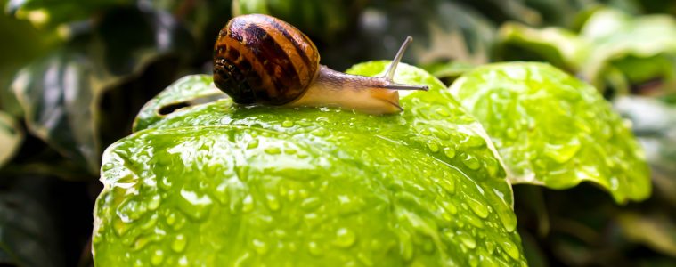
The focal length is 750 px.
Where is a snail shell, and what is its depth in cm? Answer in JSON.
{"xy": [264, 60], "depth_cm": 18.4}
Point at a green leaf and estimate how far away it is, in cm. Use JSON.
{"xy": [554, 129], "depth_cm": 21.0}
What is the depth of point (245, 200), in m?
0.155
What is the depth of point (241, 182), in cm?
15.8
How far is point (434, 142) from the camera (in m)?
0.183
